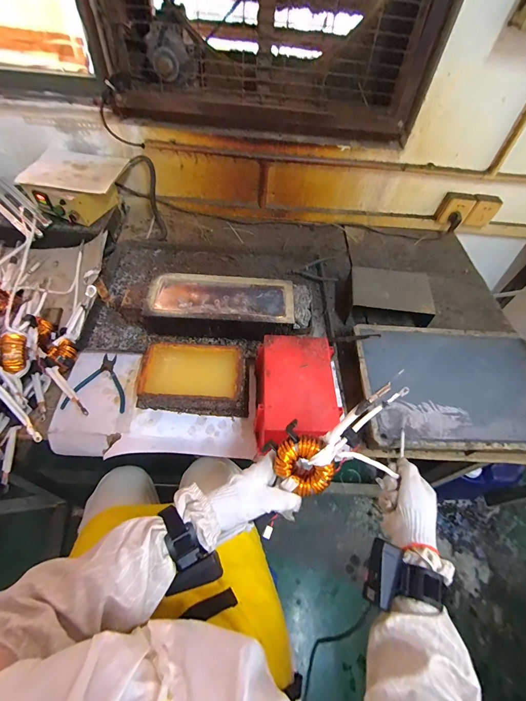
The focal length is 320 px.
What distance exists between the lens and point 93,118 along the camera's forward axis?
0.923m

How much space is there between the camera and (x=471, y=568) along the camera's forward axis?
4.237 feet

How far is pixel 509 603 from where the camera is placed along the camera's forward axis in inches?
49.99

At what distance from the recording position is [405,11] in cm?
74.9

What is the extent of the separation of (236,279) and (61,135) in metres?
0.724

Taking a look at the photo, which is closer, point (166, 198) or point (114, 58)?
point (114, 58)

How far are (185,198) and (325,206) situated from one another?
481 millimetres

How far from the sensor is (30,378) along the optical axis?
65.5 centimetres

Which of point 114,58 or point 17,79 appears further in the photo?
point 17,79

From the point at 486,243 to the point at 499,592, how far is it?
1405mm

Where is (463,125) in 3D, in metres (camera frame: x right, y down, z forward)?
(0.578, -0.648, 0.917)

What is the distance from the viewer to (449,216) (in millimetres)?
1090

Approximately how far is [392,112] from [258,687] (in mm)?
1183

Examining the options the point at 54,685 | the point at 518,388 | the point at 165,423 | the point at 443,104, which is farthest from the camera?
the point at 443,104

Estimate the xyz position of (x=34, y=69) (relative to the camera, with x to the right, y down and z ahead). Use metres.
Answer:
(-0.634, -0.779, 0.882)

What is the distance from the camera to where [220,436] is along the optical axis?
2.109ft

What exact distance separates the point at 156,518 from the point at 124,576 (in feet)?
0.208

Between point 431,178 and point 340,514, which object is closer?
point 431,178

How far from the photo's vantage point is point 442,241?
1139 millimetres

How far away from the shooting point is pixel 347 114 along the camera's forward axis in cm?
90.1

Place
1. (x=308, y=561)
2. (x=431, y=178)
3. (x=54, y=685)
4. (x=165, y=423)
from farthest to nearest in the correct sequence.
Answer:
(x=308, y=561) → (x=431, y=178) → (x=165, y=423) → (x=54, y=685)

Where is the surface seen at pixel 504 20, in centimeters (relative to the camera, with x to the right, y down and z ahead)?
(54.9, -75.1, 72.4)

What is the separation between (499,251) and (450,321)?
2.224 feet
